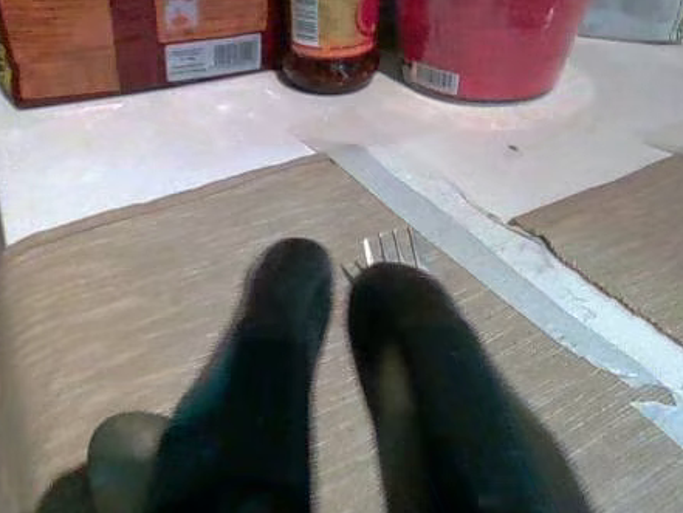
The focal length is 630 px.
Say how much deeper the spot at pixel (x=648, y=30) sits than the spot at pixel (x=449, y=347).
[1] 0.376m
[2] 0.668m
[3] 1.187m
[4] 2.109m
1
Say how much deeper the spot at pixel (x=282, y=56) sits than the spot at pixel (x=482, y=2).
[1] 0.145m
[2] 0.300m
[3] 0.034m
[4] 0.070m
4
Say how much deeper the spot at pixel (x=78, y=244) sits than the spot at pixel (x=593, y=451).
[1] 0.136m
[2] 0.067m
2
